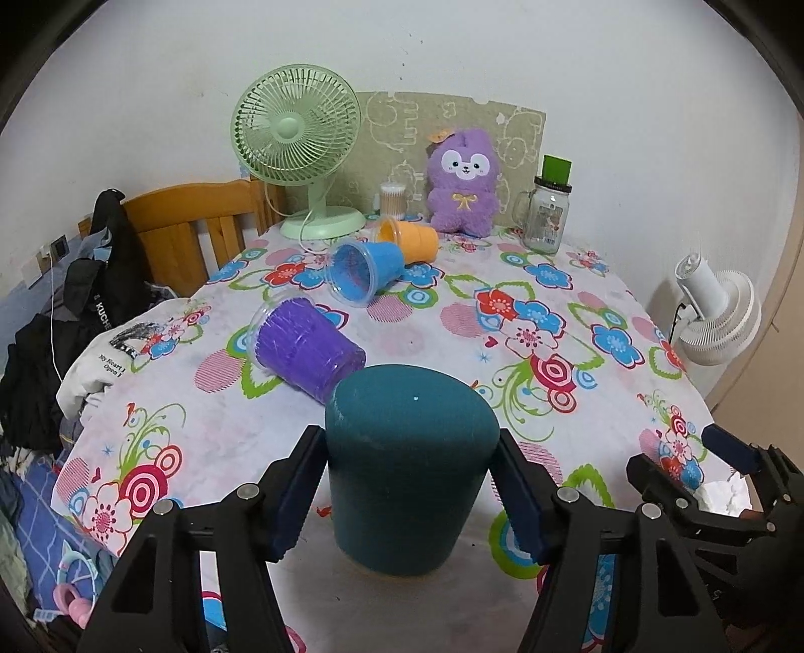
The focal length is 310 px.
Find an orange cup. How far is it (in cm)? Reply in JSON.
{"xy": [417, 241], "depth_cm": 40.5}
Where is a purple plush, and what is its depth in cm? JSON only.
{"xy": [465, 166], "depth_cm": 49.6}
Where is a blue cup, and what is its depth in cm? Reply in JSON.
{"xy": [378, 270], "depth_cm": 33.2}
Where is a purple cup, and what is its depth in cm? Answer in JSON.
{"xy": [294, 343], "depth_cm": 22.1}
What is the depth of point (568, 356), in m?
0.303
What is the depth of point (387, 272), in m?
0.353
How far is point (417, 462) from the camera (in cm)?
8.8
